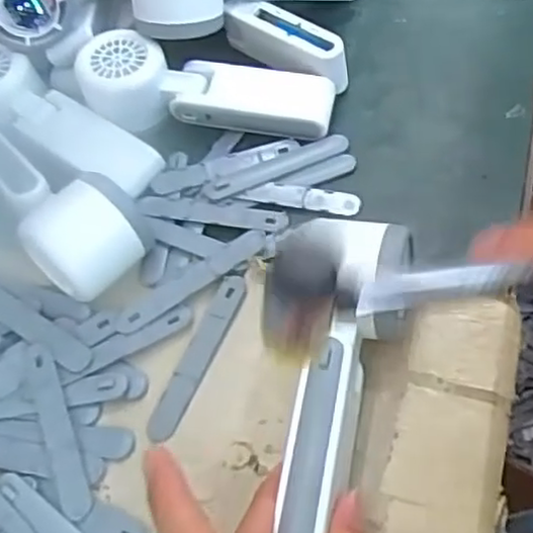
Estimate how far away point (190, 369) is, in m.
0.375
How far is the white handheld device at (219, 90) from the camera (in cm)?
46.4
